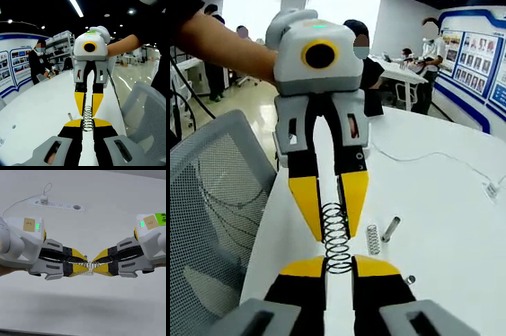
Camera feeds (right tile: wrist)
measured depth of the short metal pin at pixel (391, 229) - 0.3m
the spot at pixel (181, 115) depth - 1.9m
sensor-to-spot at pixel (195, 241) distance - 0.2m
